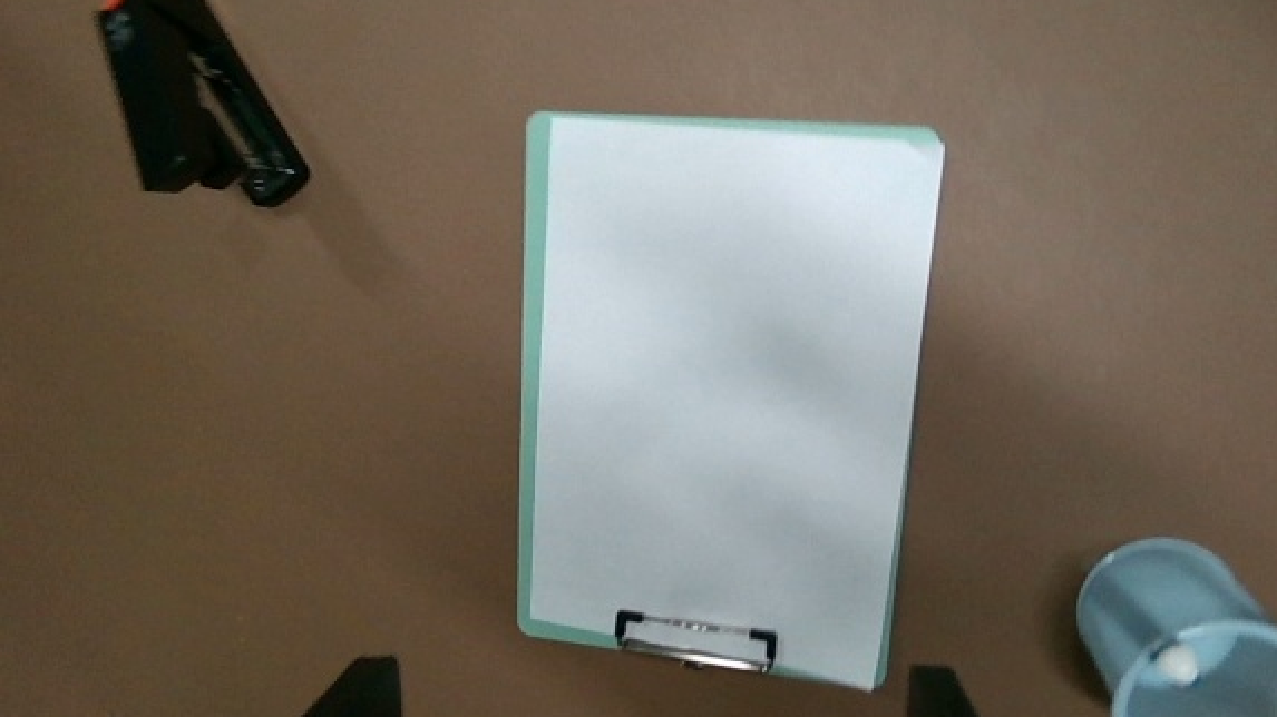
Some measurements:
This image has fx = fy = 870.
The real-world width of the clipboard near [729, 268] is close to 22 centimetres.
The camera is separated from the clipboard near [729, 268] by 47 centimetres.
